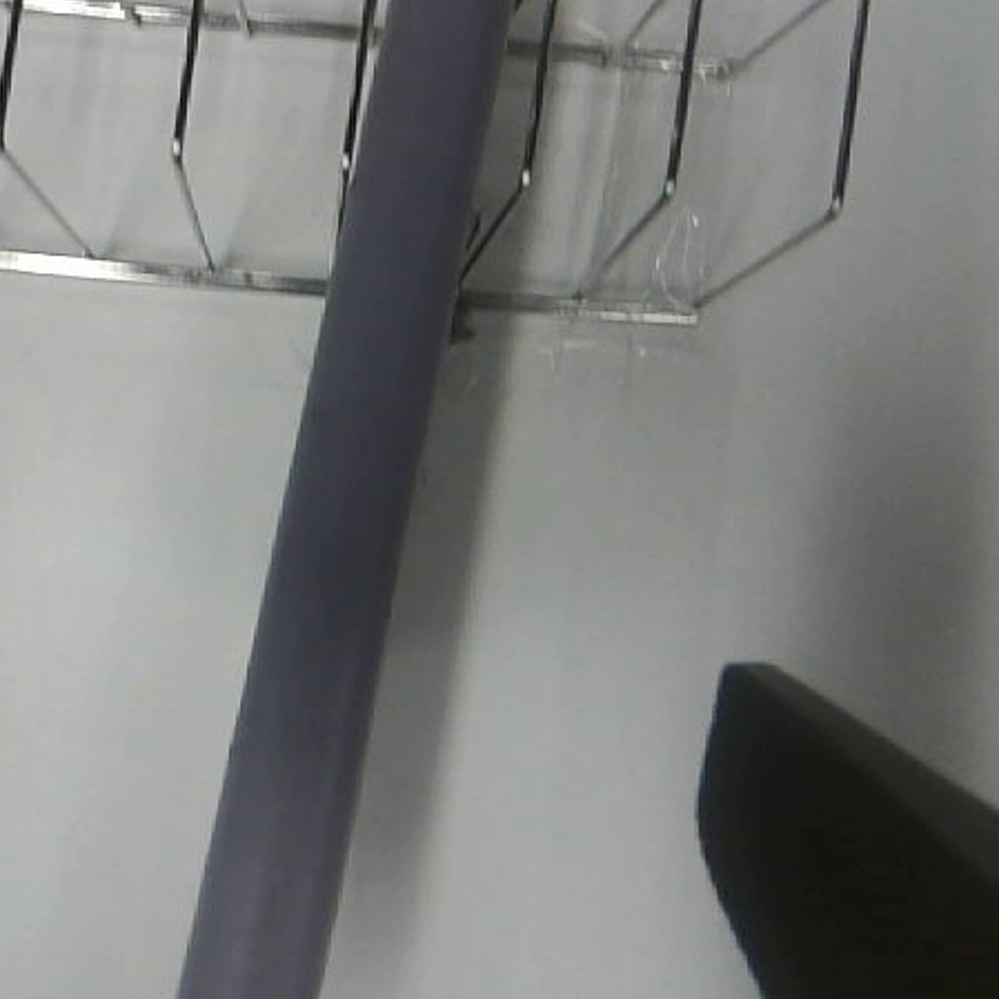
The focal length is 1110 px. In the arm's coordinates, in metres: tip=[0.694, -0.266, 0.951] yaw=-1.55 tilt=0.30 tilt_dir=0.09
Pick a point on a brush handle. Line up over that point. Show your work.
Brush handle: at (361, 495)
Where the gripper would land: (337, 565)
Offset right in the picture ≈ 0.005 m
Offset up in the picture ≈ 0.015 m
Picture right, in the arm's axes = (cos(yaw), sin(yaw)) = (cos(-1.55), sin(-1.55)) = (0.021, -1.000)
Picture up, in the arm's axes = (-sin(yaw), cos(yaw)) = (1.000, 0.021)
Move = offset right × picture right + offset up × picture up = 0.005 × (0.021, -1.000) + 0.015 × (1.000, 0.021) = (0.015, -0.005) m
Target = tip + move = (0.694, -0.266) + (0.015, -0.005) = (0.709, -0.271) m
Distance to move = √(0.015² + (-0.005)²) = 0.016 m
Lined up already (within 0.02 m)? 0.016 < 0.02, so yes
